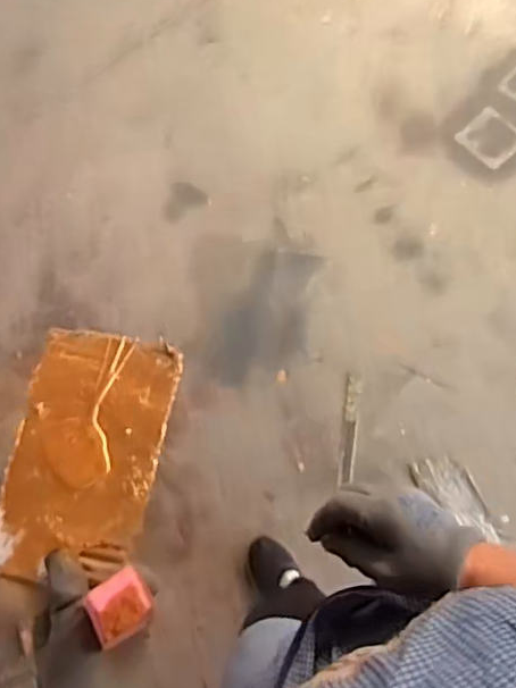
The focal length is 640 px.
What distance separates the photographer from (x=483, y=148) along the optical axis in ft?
5.951

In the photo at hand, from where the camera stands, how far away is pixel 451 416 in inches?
61.31

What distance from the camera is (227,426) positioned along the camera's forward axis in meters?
1.587

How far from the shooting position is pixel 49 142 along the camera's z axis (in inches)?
75.29

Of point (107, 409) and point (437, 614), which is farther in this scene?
point (107, 409)

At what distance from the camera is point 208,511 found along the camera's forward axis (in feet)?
5.018

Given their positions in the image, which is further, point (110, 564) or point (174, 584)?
point (174, 584)

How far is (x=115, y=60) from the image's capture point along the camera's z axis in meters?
1.994

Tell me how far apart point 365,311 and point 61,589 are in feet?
4.348

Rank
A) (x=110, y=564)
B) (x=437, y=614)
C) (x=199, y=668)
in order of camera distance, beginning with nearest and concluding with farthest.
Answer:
(x=437, y=614)
(x=110, y=564)
(x=199, y=668)

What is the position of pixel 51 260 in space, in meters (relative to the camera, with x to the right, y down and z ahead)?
(-0.564, -0.233, 1.777)

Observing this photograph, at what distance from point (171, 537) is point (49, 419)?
108.7cm

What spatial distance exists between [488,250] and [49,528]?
60.90 inches

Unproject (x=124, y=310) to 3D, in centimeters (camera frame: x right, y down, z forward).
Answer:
(-34.8, -9.2, 170.1)

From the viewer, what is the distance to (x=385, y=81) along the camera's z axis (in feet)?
6.123

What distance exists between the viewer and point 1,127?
194.0cm

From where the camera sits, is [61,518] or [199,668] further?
[199,668]

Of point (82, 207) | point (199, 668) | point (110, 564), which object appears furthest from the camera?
point (82, 207)

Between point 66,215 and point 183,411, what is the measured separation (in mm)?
683

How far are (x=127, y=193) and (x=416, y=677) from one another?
1674 millimetres

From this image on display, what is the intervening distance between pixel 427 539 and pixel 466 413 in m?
1.143

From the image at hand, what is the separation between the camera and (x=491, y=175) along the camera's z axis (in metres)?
1.799

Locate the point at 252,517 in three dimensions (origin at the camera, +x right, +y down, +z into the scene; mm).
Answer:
(-9, 391, 1521)
